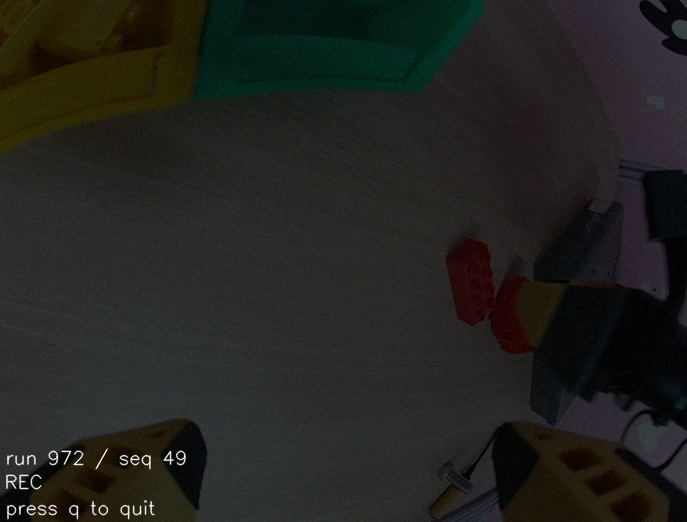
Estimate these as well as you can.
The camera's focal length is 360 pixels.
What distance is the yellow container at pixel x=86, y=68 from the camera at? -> The camera depth at the yellow container at pixel x=86, y=68 is 3.2 in.
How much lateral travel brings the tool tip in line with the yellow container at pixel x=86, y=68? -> With respect to the gripper tips, the lateral displacement of the yellow container at pixel x=86, y=68 is 3.6 in left.
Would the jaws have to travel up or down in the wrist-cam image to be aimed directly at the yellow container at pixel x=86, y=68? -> To point right at the yellow container at pixel x=86, y=68, the image-frame shift for the gripper is up.
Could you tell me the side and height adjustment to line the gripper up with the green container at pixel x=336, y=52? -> The planar move that aligns the end effector with the green container at pixel x=336, y=52 is 0.2 in left and 4.1 in up.
